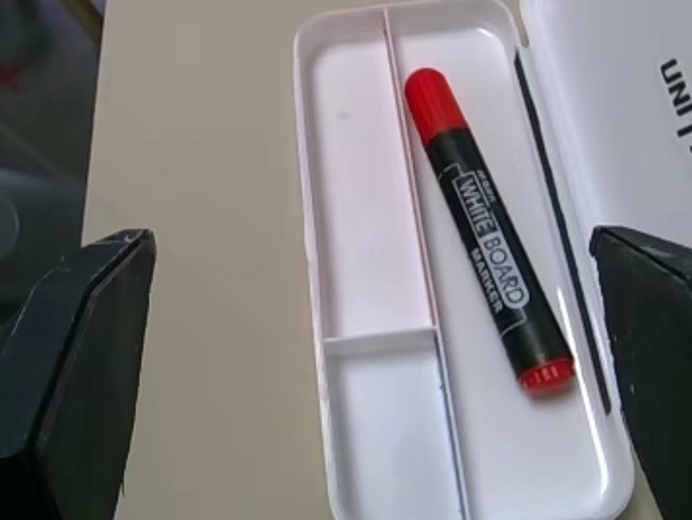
**Question:** The red-and-black marker @ 495,231 is less than 12 centimeters from camera, true? Reply YES or NO.
**Answer:** NO.

**Question:** The lid @ 679,76 is less than 13 centimeters from camera, true? Reply YES or NO.
**Answer:** NO.

**Question:** The spot at pixel 402,2 is less than 60 centimeters from camera, true? Reply YES or NO.
**Answer:** YES.

**Question:** The spot at pixel 311,290 is less than 50 centimeters from camera, true? Reply YES or NO.
**Answer:** YES.

**Question:** The spot at pixel 404,32 is less than 20 centimeters from camera, true? Reply YES or NO.
**Answer:** NO.

